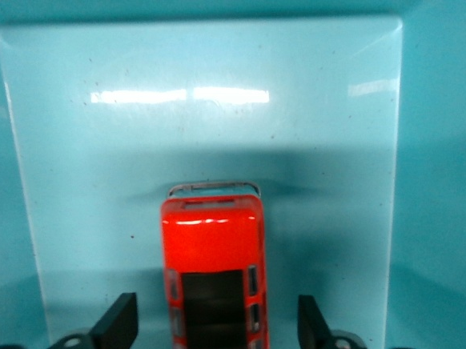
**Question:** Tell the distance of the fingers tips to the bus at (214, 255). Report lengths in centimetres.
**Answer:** 4 cm

